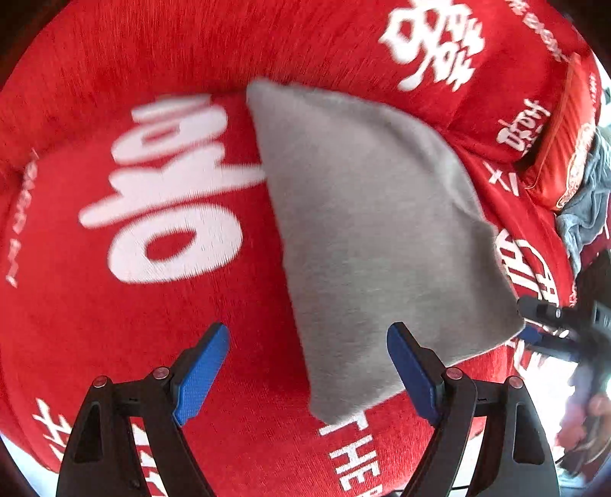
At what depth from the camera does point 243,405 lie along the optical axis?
0.144m

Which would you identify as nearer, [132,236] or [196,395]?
[196,395]

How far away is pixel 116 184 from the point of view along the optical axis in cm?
17.3

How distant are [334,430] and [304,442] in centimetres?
2.6

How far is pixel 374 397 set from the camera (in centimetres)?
13.0

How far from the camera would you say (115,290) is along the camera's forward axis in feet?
0.479

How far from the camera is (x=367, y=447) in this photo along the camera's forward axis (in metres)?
0.154

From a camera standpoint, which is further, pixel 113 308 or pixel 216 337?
pixel 113 308

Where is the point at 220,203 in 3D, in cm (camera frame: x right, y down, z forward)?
(-7.3, -4.7, 18.7)

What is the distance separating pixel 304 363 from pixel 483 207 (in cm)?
37.7

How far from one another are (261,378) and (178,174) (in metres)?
0.191

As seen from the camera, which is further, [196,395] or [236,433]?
[236,433]

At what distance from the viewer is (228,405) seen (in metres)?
0.141

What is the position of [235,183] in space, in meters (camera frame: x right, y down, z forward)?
(-0.064, -0.068, 0.196)

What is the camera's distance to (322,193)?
6.61 inches

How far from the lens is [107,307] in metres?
0.140

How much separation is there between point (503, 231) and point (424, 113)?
0.239 metres

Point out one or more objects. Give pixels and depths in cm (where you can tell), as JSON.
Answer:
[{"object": "folded grey garment", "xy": [374, 229], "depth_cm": 16.4}, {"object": "red cover", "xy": [96, 325]}]
